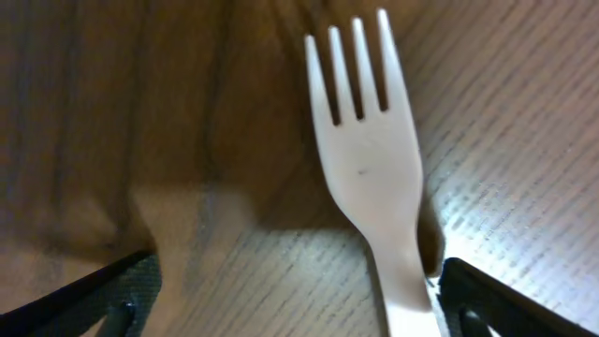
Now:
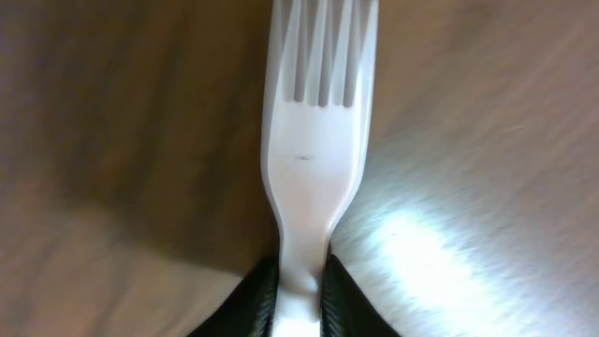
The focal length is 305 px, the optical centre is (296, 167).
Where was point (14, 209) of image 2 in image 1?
out of view
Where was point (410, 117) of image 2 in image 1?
[278, 200]
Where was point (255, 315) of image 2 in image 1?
on the gripper
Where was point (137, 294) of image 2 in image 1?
out of view
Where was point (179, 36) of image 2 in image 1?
[57, 157]
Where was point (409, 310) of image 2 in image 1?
out of view
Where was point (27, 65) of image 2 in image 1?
out of view
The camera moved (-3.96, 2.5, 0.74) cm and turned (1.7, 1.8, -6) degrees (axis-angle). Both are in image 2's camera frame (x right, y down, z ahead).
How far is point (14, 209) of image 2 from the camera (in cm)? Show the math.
Same point in image 1: out of view, so can't triangulate
Estimated depth ≈ 8.8 cm
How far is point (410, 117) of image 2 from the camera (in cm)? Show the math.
Same point in image 1: (278, 200)
Lens distortion: small
With the camera's turn undone = (278, 200) rotated by (-1.7, -1.8, 6) degrees = (264, 207)
Disparity in x = 264 − 410 = -146 px
Pixels from centre = 264 − 296 = -32 px
Depth = (focal length × move right − pixels from centre × move ahead) ÷ disparity = (305 × (-3.96) − (-32) × 0.74) ÷ (-146) = (-1207.8 − (-23.68)) ÷ (-146) = -1184.12 ÷ (-146) = 8.1 cm
